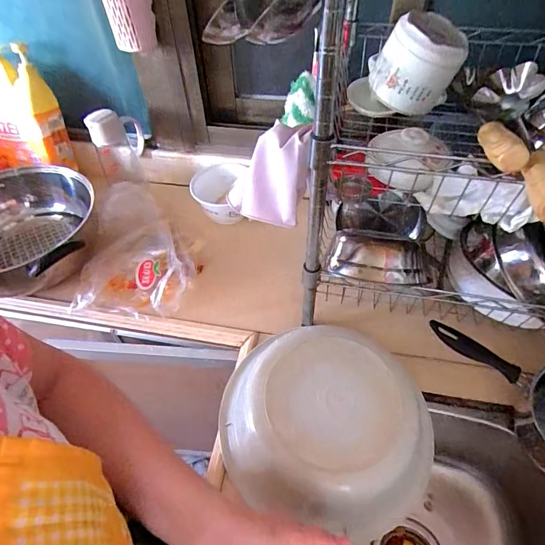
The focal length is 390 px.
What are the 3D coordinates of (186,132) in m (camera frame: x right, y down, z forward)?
(-0.179, -0.289, 0.801)

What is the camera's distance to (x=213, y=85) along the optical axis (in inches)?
32.21

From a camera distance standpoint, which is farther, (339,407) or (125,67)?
(125,67)

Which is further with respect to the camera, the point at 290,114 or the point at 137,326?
the point at 137,326

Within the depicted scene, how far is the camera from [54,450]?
19.8 centimetres

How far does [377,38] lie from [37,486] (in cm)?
65.0

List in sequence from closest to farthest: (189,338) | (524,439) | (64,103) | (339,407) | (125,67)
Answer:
(339,407) < (524,439) < (189,338) < (125,67) < (64,103)

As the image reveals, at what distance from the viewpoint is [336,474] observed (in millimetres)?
422

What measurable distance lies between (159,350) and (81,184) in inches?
14.42

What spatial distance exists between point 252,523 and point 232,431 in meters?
0.213

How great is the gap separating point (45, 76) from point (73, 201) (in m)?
0.273

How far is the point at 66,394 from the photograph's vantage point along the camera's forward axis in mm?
316

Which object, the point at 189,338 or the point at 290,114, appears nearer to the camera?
the point at 290,114

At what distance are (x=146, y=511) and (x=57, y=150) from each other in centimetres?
76.4

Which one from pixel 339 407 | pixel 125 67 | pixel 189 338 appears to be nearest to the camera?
pixel 339 407

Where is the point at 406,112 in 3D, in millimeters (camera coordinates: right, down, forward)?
(189, -225, 544)

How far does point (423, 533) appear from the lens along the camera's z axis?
61.9cm

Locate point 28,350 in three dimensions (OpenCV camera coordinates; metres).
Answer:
(-0.183, 0.059, 0.290)

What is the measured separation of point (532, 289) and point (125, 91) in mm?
804

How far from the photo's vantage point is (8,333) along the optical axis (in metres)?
0.272

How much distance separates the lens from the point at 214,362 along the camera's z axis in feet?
2.157

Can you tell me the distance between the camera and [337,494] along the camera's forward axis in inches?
16.74

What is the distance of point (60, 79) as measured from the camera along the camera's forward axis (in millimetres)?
800
